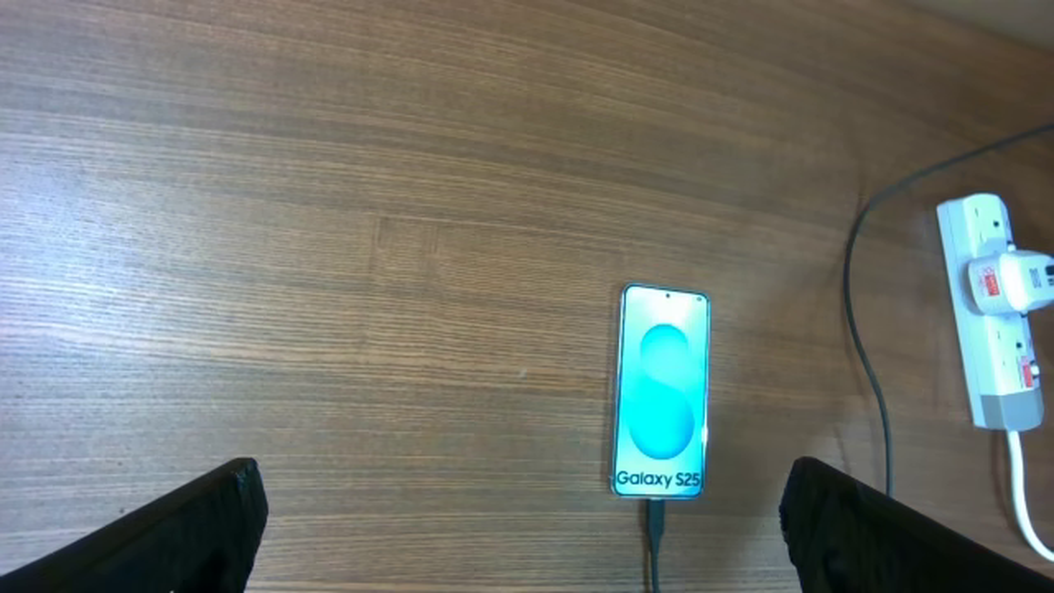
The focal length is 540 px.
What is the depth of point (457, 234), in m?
0.357
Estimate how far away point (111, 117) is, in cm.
30.7
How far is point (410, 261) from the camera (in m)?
0.346
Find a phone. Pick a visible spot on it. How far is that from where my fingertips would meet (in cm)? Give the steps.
Where the fingertips would meet: pixel (523, 487), depth ≈ 9.5 cm
Phone: pixel (664, 322), depth ≈ 38.3 cm
Ahead = object depth - fingertip depth = 38.3 - 9.5 = 28.8 cm
Right of the fingertips ≈ 9.8 cm
Down from the fingertips ≈ -1.7 cm
Straight-line distance = sqrt(ahead^2 + right^2 + down^2) = sqrt(28.8^2 + 9.8^2 + (-1.7)^2) = 30.5 cm
